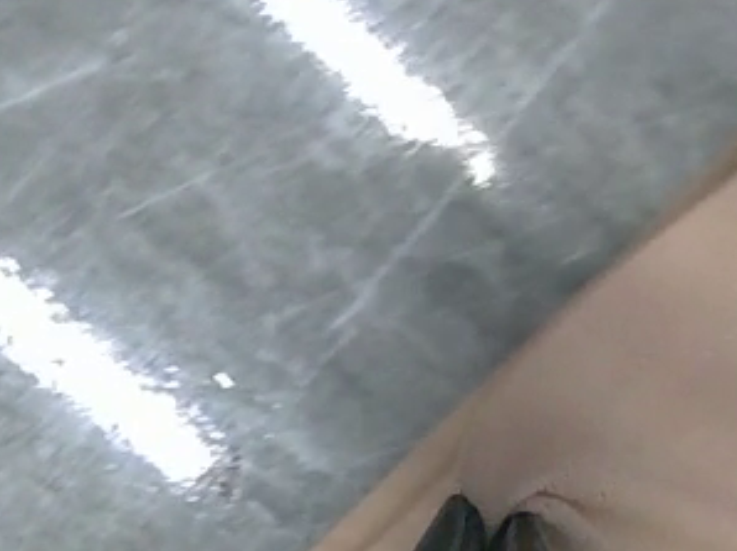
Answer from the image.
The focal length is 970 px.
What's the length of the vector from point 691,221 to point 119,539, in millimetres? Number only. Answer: 122
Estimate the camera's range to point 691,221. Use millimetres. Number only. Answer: 175
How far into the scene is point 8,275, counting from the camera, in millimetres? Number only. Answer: 184
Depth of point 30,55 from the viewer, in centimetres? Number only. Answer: 18.2
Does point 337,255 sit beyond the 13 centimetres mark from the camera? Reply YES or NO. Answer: YES
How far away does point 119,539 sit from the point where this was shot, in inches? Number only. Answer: 7.4
